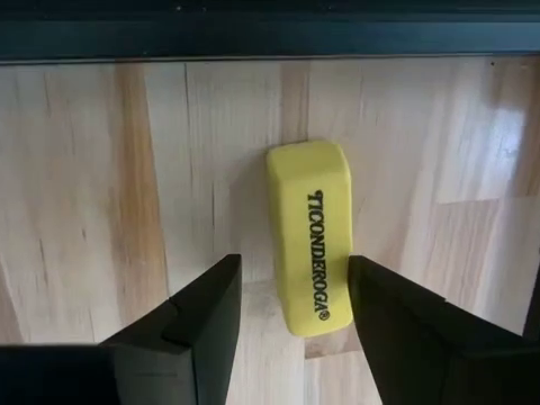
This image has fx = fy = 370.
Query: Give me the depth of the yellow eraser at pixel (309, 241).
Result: Roughly 4.2 inches.
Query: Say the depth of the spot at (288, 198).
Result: Roughly 4.0 inches.
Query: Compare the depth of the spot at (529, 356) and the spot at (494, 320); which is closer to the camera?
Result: The spot at (529, 356).
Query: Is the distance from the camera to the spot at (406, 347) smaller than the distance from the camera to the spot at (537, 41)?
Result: Yes.
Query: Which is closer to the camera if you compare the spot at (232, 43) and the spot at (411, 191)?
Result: The spot at (232, 43).
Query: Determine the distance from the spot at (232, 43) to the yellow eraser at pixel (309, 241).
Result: Roughly 2.2 inches.
